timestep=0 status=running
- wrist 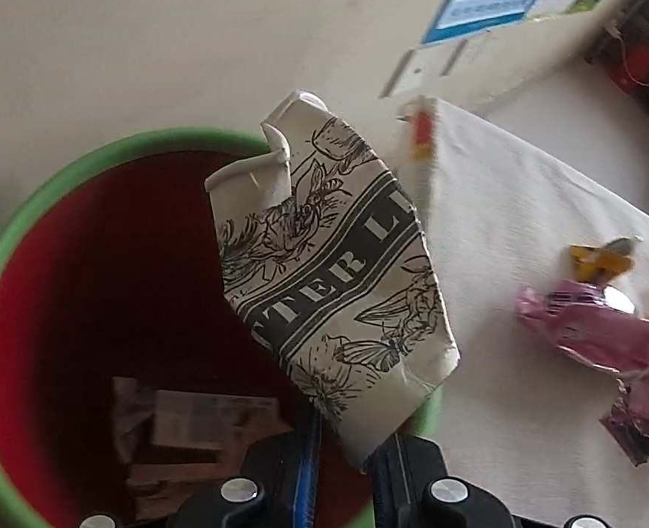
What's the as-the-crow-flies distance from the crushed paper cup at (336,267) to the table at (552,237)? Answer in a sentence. The real-world distance between the crushed paper cup at (336,267) and the table at (552,237) is approximately 31.2 centimetres.
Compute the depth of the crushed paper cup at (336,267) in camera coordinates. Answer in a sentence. The crushed paper cup at (336,267) is at a depth of 10.5 centimetres.
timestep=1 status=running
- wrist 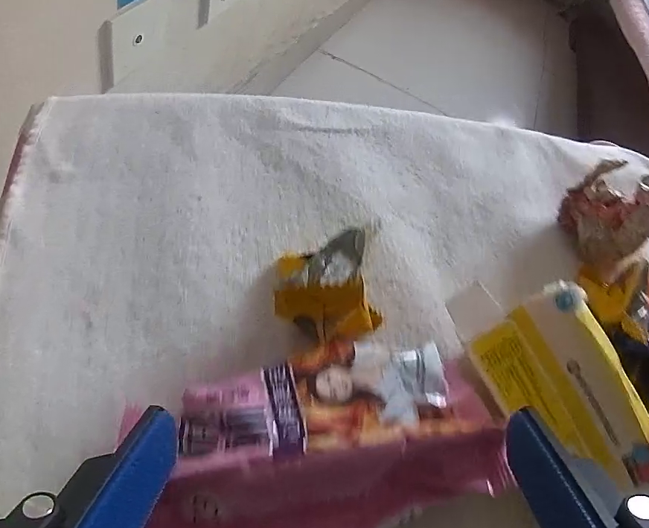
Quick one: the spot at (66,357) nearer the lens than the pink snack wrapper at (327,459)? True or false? False.
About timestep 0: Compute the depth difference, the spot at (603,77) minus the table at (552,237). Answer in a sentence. The depth gap between the table at (552,237) and the farther spot at (603,77) is 150.4 centimetres.
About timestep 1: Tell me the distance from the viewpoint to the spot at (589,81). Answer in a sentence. The spot at (589,81) has a depth from the camera of 117.9 centimetres.
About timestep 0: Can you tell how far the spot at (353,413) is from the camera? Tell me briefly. The depth of the spot at (353,413) is 9.2 centimetres.
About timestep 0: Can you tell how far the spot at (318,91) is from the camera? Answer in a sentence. The camera sees the spot at (318,91) at a depth of 46.7 centimetres.
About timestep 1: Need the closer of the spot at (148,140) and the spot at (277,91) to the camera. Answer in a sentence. Of the two, the spot at (148,140) and the spot at (277,91), the one nearest the camera is the spot at (148,140).
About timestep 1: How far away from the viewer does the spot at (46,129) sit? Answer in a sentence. The spot at (46,129) appears at a camera distance of 21.7 centimetres.
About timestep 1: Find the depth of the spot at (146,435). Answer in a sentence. Along the camera's viewing axis, the spot at (146,435) is 9.2 centimetres out.
